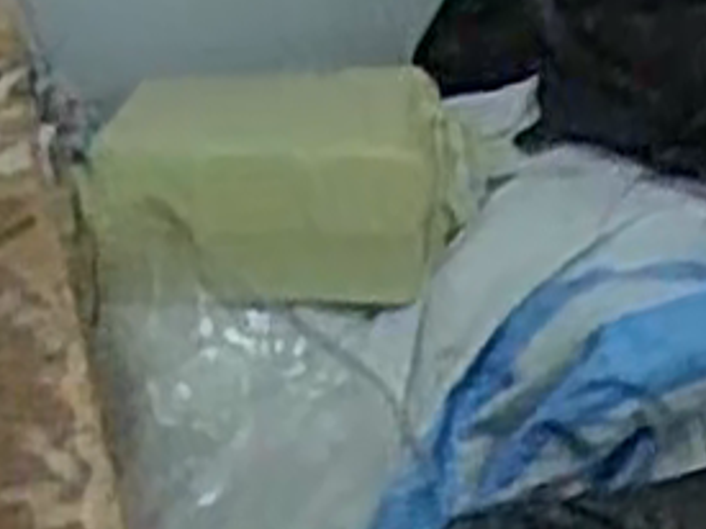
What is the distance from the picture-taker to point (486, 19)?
1.402 meters

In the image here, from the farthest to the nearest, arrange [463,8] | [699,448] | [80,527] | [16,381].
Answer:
[463,8], [699,448], [16,381], [80,527]

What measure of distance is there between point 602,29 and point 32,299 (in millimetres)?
848

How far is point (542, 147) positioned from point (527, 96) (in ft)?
0.222

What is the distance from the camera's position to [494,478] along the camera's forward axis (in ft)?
3.742

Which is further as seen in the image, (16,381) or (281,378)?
(281,378)

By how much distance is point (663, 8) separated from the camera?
136.4 centimetres

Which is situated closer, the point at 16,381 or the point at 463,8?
the point at 16,381

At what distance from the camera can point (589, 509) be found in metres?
1.099

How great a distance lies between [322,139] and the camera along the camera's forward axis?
4.349ft

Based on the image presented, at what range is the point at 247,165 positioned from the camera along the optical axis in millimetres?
1299

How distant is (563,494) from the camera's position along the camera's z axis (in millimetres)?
1111

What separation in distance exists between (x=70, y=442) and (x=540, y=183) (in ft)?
2.683

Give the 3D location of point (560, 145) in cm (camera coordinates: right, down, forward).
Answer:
(14.6, -8.3, 136.5)

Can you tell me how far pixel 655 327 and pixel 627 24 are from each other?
31.8 cm

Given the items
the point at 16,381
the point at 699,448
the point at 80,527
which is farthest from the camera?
the point at 699,448

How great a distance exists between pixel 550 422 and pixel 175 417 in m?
0.236

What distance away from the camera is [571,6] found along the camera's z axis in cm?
139.7

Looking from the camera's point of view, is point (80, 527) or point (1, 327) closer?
point (80, 527)

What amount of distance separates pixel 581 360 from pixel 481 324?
104 mm

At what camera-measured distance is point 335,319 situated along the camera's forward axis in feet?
4.199

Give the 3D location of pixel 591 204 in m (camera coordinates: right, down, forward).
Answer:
(0.159, -0.040, 1.298)

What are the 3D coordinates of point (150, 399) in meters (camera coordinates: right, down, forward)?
(-0.122, 0.081, 1.220)
